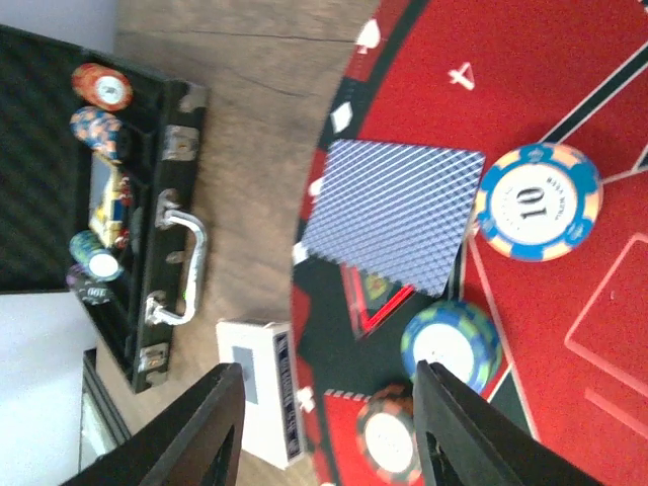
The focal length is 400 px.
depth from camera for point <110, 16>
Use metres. 0.475 m
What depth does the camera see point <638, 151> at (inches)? 5.0 in
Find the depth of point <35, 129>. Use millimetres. 429 mm
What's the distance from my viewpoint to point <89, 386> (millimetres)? 616 mm
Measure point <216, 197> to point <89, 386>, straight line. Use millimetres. 488 mm
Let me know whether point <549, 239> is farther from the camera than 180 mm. nope
